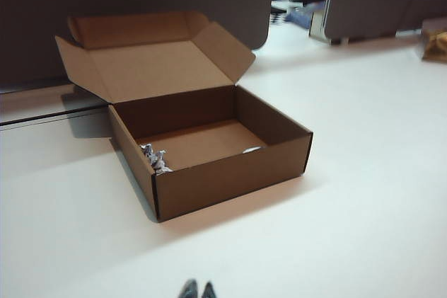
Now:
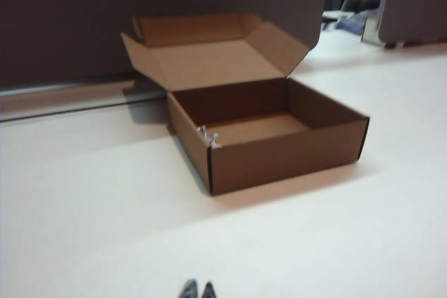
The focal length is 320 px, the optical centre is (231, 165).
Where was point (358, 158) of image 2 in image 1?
[303, 171]
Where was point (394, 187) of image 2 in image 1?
[337, 200]
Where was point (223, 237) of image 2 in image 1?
[172, 269]
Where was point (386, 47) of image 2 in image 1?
[332, 44]
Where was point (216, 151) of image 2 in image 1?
[161, 177]
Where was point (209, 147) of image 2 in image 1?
[153, 174]
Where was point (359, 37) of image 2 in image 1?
[307, 31]
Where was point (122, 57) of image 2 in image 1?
[58, 59]
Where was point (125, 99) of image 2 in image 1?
[64, 107]
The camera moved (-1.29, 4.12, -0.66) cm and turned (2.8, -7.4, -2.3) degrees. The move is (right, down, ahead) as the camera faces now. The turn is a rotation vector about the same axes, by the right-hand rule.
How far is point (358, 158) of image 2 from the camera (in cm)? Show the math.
Same point in image 1: (303, 171)
Lens distortion: small
With the camera's turn undone = (303, 171) rotated by (-2.8, 7.4, 2.3) degrees = (348, 191)
Disparity in y = 191 - 158 = 33 px
Pixels from centre = 191 - 165 = 26 px
Depth = (focal length × move down - pixels from centre × move ahead) / disparity = (320 × 4.12 - 26 × (-0.66)) / 33 = (1318.4 - (-17.16)) / 33 = 1335.56 / 33 = 40.5 cm
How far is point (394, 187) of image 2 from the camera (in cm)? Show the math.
Same point in image 1: (337, 200)
Lens distortion: small
With the camera's turn undone = (337, 200) rotated by (-2.8, 7.4, 2.3) degrees = (384, 224)
Disparity in y = 224 - 187 = 37 px
Pixels from centre = 224 - 165 = 59 px
Depth = (focal length × move down - pixels from centre × move ahead) / disparity = (320 × 4.12 - 59 × (-0.66)) / 37 = (1318.4 - (-38.94)) / 37 = 1357.34 / 37 = 36.7 cm
